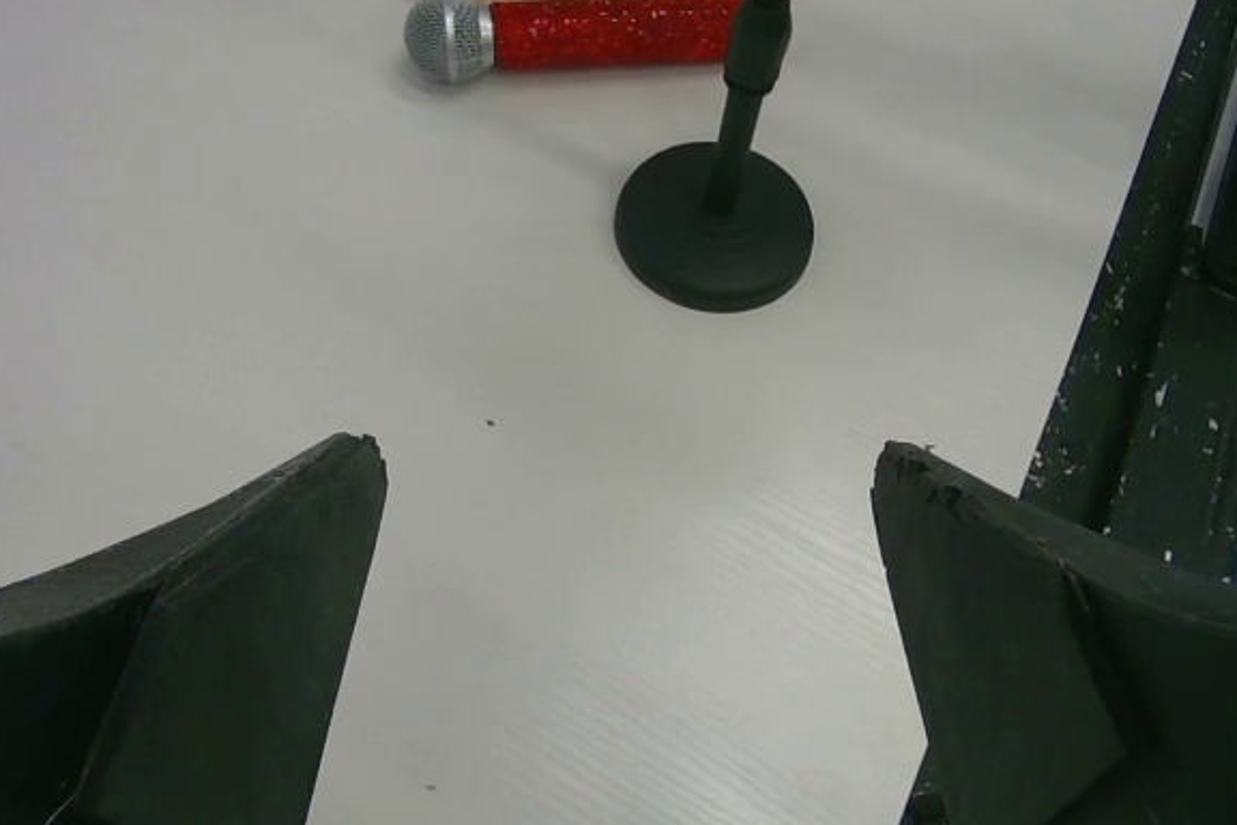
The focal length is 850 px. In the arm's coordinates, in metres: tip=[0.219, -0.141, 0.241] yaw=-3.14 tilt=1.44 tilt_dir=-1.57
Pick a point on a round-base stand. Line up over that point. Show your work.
Round-base stand: at (716, 263)
Going straight down, the gripper lands at: (599, 693)
Gap right in the image ≈ 0.055 m
Gap up in the image ≈ 0.208 m
Image right, in the arm's axes = (cos(yaw), sin(yaw)) = (cos(-3.14), sin(-3.14)) = (-1.000, -0.002)
Image up, in the arm's axes = (-sin(yaw), cos(yaw)) = (0.002, -1.000)
Move = gap right * image right + gap up * image up = 0.055 * (-1.000, -0.002) + 0.208 * (0.002, -1.000) = (-0.055, -0.208) m
Target = tip + move = (0.219, -0.141) + (-0.055, -0.208) = (0.164, -0.349) m
Distance to move = sqrt((-0.055)^2 + (-0.208)^2) = 0.215 m
Lined up before the move (within 0.02 m)? 0.215 >= 0.02, so no
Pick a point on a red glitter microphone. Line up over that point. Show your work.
Red glitter microphone: at (458, 35)
Going straight down, the gripper lands at: (599, 693)
Gap right in the image ≈ -0.088 m
Gap up in the image ≈ 0.339 m
Image right, in the arm's axes = (cos(yaw), sin(yaw)) = (cos(-3.14), sin(-3.14)) = (-1.000, -0.002)
Image up, in the arm's axes = (-sin(yaw), cos(yaw)) = (0.002, -1.000)
Move = gap right * image right + gap up * image up = -0.088 * (-1.000, -0.002) + 0.339 * (0.002, -1.000) = (0.089, -0.339) m
Target = tip + move = (0.219, -0.141) + (0.089, -0.339) = (0.308, -0.480) m
Distance to move = sqrt(0.089^2 + (-0.339)^2) = 0.350 m
Lined up before the move (within 0.02 m)? 0.350 >= 0.02, so no
